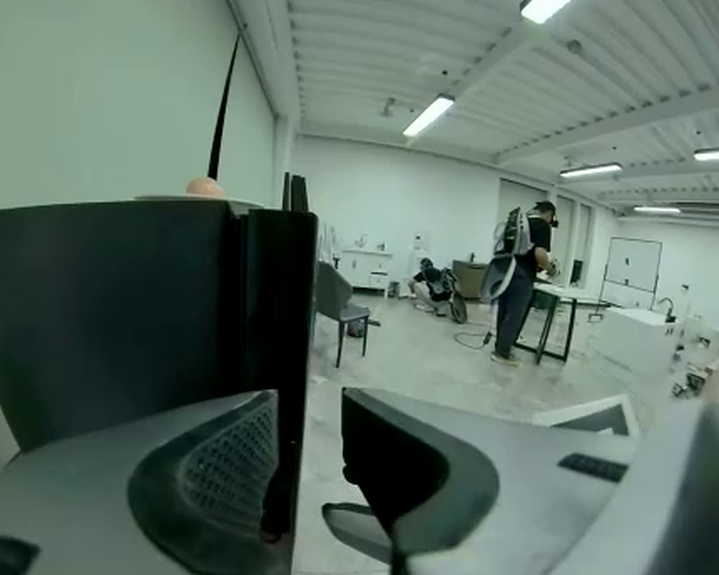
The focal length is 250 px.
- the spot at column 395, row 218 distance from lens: 451 centimetres
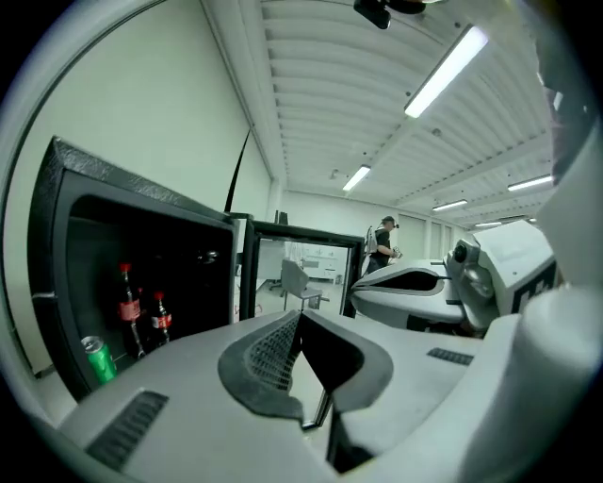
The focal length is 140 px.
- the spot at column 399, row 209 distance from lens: 448 centimetres
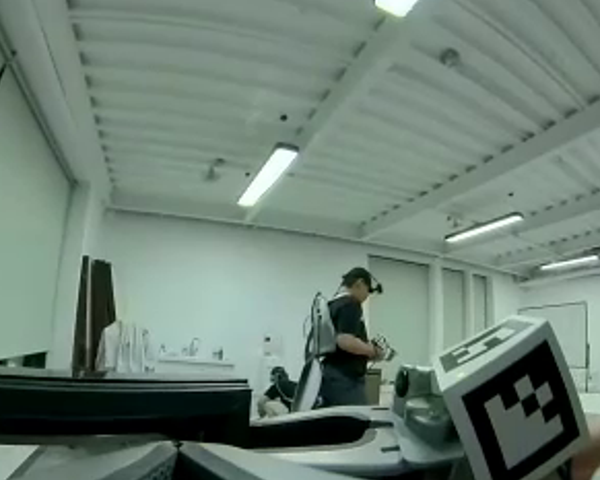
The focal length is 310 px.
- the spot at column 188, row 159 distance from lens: 322 centimetres
